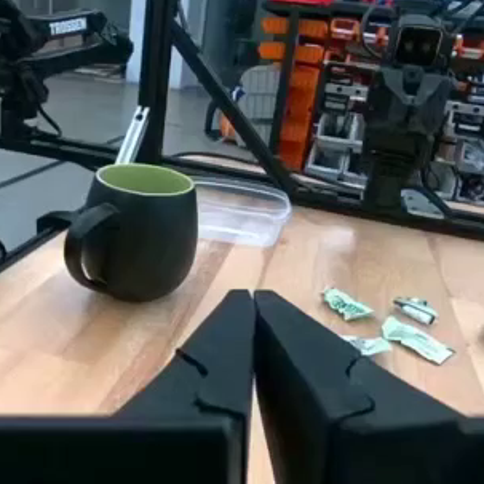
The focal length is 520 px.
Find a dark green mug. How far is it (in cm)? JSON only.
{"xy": [130, 237], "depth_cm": 41.7}
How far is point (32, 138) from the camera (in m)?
0.868
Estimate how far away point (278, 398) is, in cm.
8.3
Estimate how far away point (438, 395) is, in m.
0.383
